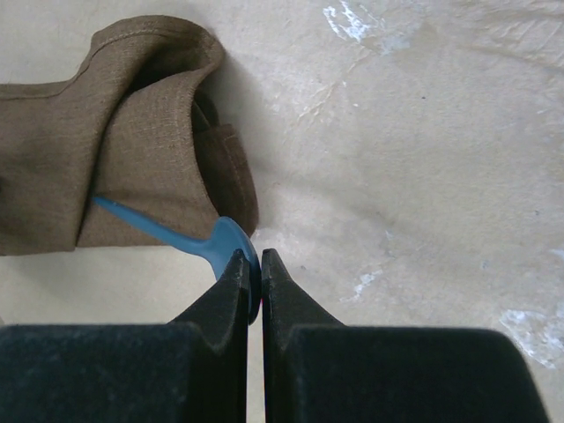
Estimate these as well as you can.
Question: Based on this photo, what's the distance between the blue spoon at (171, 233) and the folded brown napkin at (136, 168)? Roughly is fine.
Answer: around 42 mm

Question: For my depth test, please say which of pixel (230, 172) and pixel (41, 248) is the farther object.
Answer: pixel (41, 248)

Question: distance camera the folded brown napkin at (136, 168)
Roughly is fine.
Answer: around 215 mm

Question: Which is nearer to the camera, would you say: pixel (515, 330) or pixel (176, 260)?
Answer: pixel (515, 330)

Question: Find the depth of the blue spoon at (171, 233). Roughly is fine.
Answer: around 213 mm

